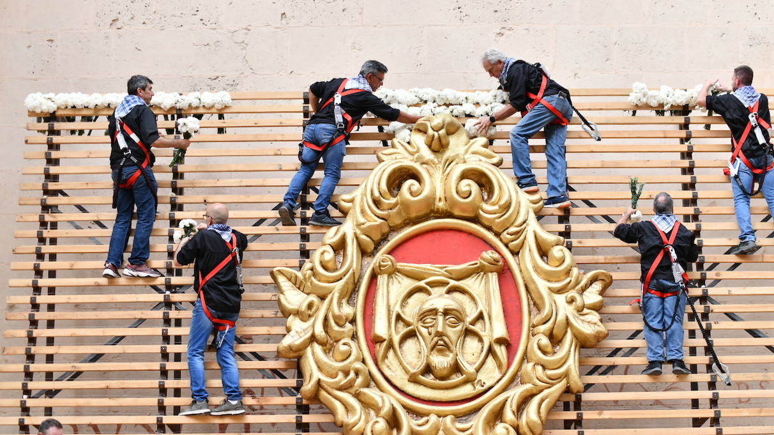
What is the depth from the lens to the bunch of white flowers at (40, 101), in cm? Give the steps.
Edges: (24, 103), (56, 103)
True size across the line of sight ≈ 23.7 cm
Size in the image = 56 - 24 = 32 px
Focal length ≈ 2510 px
Depth = focal length * true size / size in the image = 2510 * 23.7 / 32 = 1859.0 cm
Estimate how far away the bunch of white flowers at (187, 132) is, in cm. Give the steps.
Edges: (189, 116), (182, 164)
True size across the line of sight ≈ 35.3 cm
Size in the image = sqrt((189 - 182)^2 + (164 - 116)^2) = 49 px
Depth = focal length * true size / size in the image = 2510 * 35.3 / 49 = 1808.2 cm
